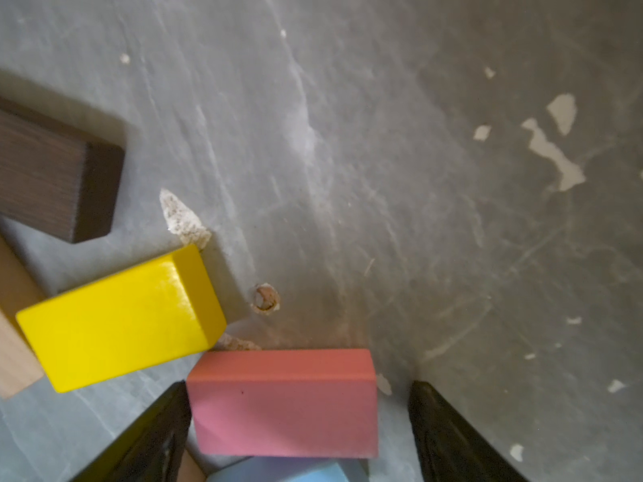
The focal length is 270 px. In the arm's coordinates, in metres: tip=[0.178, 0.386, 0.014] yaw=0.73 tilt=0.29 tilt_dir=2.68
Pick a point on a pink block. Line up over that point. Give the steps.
Pink block: at (285, 403)
Going straight down, the gripper lands at: (296, 397)
Error right in the picture ≈ -0.003 m
Error up in the picture ≈ 0.004 m
Picture right, in the arm's axes = (cos(yaw), sin(yaw)) = (cos(0.73), sin(0.73)) = (0.745, 0.667)
Picture up, in the arm's axes = (-sin(yaw), cos(yaw)) = (-0.667, 0.745)
Move = error right · picture right + error up · picture up = -0.003 · (0.745, 0.667) + 0.004 · (-0.667, 0.745) = (-0.005, 0.001) m
New position = tip + move = (0.178, 0.386) + (-0.005, 0.001) = (0.173, 0.387) m
Distance to move = √((-0.005)² + 0.001²) = 0.005 m
Lined up before moving (within 0.02 m)? 0.005 < 0.02, so yes
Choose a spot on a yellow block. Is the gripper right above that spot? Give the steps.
Yellow block: at (122, 321)
Going straight down, the gripper lands at: (296, 397)
Error right in the picture ≈ -0.053 m
Error up in the picture ≈ 0.029 m
Picture right, in the arm's axes = (cos(yaw), sin(yaw)) = (cos(0.73), sin(0.73)) = (0.745, 0.667)
Picture up, in the arm's axes = (-sin(yaw), cos(yaw)) = (-0.667, 0.745)
Move = error right · picture right + error up · picture up = -0.053 · (0.745, 0.667) + 0.029 · (-0.667, 0.745) = (-0.059, -0.014) m
New position = tip + move = (0.178, 0.386) + (-0.059, -0.014) = (0.119, 0.372) m
Distance to move = √((-0.059)² + (-0.014)²) = 0.061 m
Lined up (within 0.02 m)? 0.061 ≥ 0.02, so no
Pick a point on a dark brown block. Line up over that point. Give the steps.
Dark brown block: at (5, 158)
Going straight down, the gripper lands at: (296, 397)
Error right in the picture ≈ -0.082 m
Error up in the picture ≈ 0.073 m
Picture right, in the arm's axes = (cos(yaw), sin(yaw)) = (cos(0.73), sin(0.73)) = (0.745, 0.667)
Picture up, in the arm's axes = (-sin(yaw), cos(yaw)) = (-0.667, 0.745)
Move = error right · picture right + error up · picture up = -0.082 · (0.745, 0.667) + 0.073 · (-0.667, 0.745) = (-0.110, 0.000) m
New position = tip + move = (0.178, 0.386) + (-0.110, 0.000) = (0.068, 0.386) m
Distance to move = √((-0.110)² + 0.000²) = 0.110 m
Lined up before moving (within 0.02 m)? 0.110 ≥ 0.02, so no
